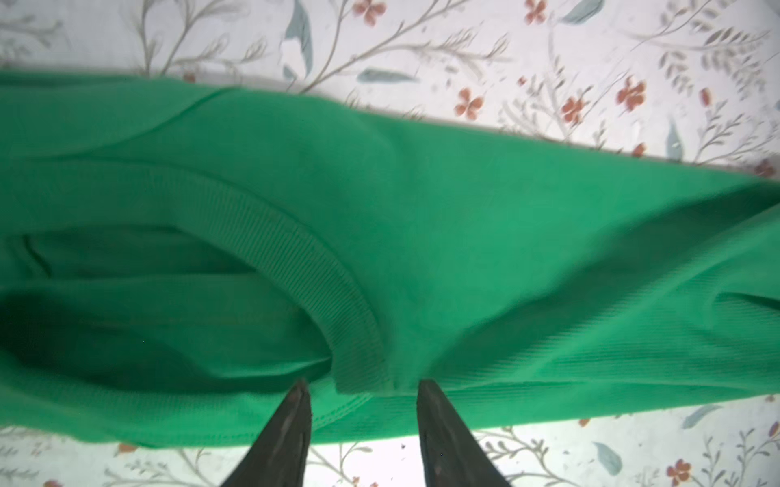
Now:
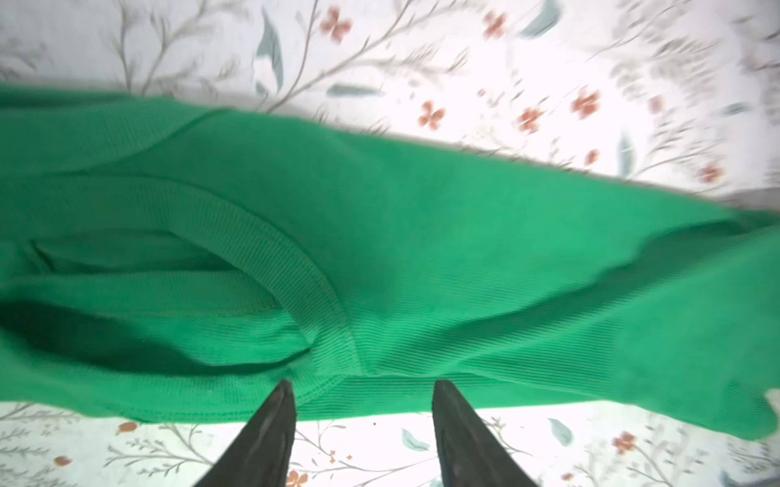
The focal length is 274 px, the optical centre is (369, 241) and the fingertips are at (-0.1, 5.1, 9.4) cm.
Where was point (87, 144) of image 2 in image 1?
[81, 125]
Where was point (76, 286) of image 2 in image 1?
[74, 293]
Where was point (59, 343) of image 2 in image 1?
[53, 359]
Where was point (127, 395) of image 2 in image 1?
[128, 417]
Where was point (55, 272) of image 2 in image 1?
[51, 277]
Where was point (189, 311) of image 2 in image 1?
[200, 319]
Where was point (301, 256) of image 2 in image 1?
[322, 249]
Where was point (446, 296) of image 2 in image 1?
[483, 290]
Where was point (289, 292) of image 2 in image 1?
[309, 290]
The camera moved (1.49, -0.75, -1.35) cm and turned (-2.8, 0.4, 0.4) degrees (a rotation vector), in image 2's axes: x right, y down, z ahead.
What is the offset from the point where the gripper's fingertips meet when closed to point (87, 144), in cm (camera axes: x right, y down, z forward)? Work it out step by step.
Same point in image 1: (81, 125)
Lens distortion: small
Corrected for the turn = (81, 125) rotated by (2.8, -0.4, -0.4) degrees = (70, 110)
Parallax in y = 110 - 144 = -34 px
Pixels from centre = 110 - 241 = -131 px
Depth = (focal length · move down - pixels from centre · move ahead) / parallax = (274 · (-0.75) - (-131) · (-1.35)) / (-34) = (-205.5 - 176.85) / (-34) = -382.35 / (-34) = 11.2 cm
Right of the camera ≈ -11.5 cm
Down from the camera ≈ -3.8 cm
Offset = (right, down, depth) - fingertips = (-11.5, -3.8, 11.2) - (-0.1, 5.1, 9.4) = (-11.4, -8.9, 1.8) cm
Would closing now pinch that exact spot? no
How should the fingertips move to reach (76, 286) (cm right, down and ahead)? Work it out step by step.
Same point in image 1: (74, 293)
Lens distortion: small
Corrected for the turn = (74, 293) rotated by (2.8, -0.4, -0.4) degrees = (73, 282)
Parallax in y = 282 - 286 = -4 px, too small to triangulate
Estimated depth ≈ 12.3 cm
Right of the camera = (x - centre x) · depth / focal length = (76 - 369) · 12.3 / 274 = -13.2 cm
Down from the camera = (y - centre y) · depth / focal length = (286 - 241) · 12.3 / 274 = 2.0 cm
Offset = (right, down, depth) - fingertips = (-13.2, 2.0, 12.3) - (-0.1, 5.1, 9.4) = (-13.1, -3.1, 2.9) cm
Would closing now pinch that exact spot? no
